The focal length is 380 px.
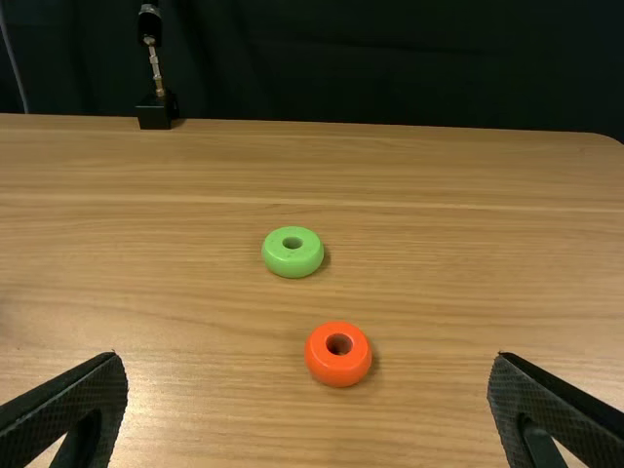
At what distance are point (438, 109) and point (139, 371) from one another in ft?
2.089

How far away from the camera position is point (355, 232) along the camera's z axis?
0.371 metres

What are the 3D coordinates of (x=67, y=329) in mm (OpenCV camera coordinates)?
(-172, 68, 272)

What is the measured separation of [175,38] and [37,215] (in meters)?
0.425

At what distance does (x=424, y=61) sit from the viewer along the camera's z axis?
0.634 metres

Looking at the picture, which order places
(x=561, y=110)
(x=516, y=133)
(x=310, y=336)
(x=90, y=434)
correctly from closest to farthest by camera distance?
(x=90, y=434), (x=310, y=336), (x=516, y=133), (x=561, y=110)

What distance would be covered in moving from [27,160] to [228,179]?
0.266 metres

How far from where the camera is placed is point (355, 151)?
0.516 metres

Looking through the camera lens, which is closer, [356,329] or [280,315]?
[356,329]

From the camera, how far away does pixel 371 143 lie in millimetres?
538

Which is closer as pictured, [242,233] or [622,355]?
[622,355]

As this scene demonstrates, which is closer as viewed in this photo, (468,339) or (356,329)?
(356,329)

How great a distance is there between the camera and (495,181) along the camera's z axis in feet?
1.510

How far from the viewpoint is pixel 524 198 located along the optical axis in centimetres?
43.0

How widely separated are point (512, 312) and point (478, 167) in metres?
0.254

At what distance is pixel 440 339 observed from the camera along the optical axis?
27.2 cm

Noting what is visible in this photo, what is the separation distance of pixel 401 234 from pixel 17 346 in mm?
324

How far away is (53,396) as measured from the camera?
0.070m

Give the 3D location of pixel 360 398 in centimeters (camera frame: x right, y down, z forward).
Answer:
(3.4, 10.2, 23.6)

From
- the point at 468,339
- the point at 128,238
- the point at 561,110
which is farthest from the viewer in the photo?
the point at 561,110

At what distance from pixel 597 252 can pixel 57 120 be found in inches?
28.57

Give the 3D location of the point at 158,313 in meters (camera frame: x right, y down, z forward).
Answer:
(-0.111, 0.059, 0.285)

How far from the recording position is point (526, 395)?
0.078m
